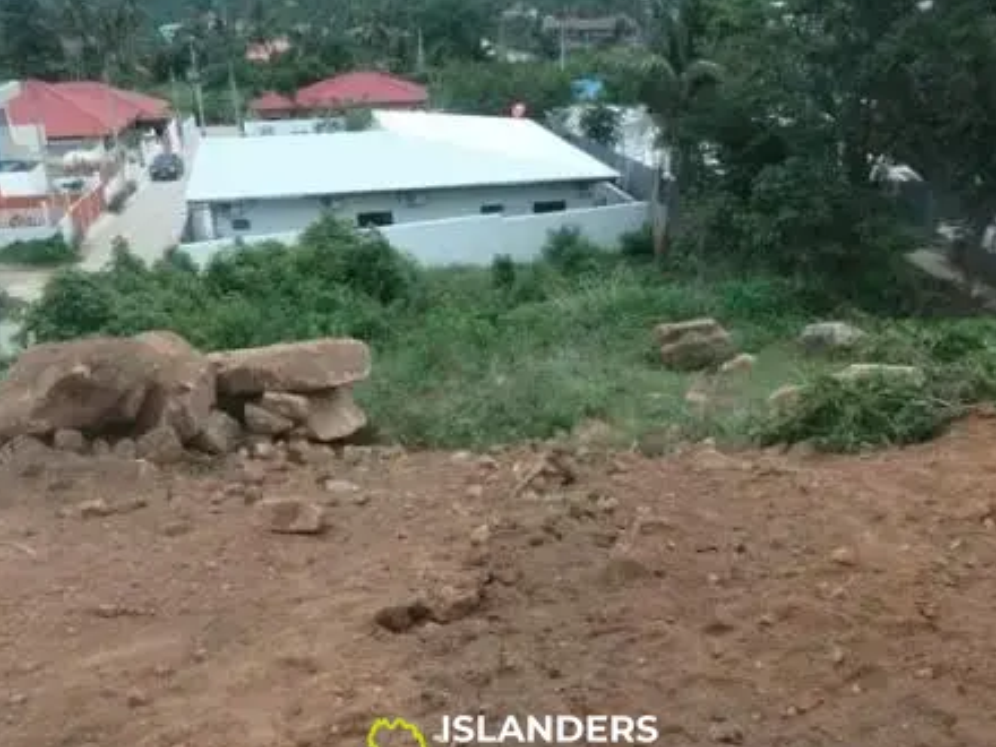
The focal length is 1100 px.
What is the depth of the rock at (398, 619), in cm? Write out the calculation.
Opposite edges: (374, 623), (431, 612)
Actual size ≈ 21.6 cm
Apparent size = √((431 − 374)² + (623 − 612)²) = 58 px
Distance = focal length × actual size / apparent size = 1100 × 21.6 / 58 = 409.7 cm
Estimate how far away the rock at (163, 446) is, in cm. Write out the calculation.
Opposite edges: (135, 444), (183, 444)
Actual size ≈ 27.7 cm
Apparent size = 183 − 135 = 48 px
Distance = focal length × actual size / apparent size = 1100 × 27.7 / 48 = 634.8 cm
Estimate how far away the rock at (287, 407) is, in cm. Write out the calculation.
Opposite edges: (264, 393), (308, 414)
Actual size ≈ 31.0 cm
Apparent size = √((308 − 264)² + (414 − 393)²) = 49 px
Distance = focal length × actual size / apparent size = 1100 × 31.0 / 49 = 695.9 cm
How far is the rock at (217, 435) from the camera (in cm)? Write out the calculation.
Opposite edges: (227, 413), (207, 454)
Actual size ≈ 27.3 cm
Apparent size = √((227 − 207)² + (454 − 413)²) = 46 px
Distance = focal length × actual size / apparent size = 1100 × 27.3 / 46 = 652.8 cm
